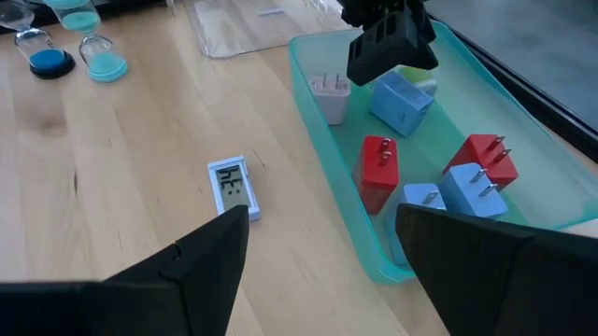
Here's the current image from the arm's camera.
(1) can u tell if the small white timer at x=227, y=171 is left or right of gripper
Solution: left
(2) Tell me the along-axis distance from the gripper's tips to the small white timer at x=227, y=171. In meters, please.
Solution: 0.170 m more.
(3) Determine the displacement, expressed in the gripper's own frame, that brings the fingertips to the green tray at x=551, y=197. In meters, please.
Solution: The gripper should go 0.220 m right, 0.066 m down and 0.152 m forward.
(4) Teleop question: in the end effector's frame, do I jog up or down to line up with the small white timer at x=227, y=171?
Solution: You'd move down.
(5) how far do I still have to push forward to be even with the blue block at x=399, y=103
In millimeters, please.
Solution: Roughly 217 mm ahead of the tips.
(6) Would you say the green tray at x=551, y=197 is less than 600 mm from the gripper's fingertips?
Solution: yes
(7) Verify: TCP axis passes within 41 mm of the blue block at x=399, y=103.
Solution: no
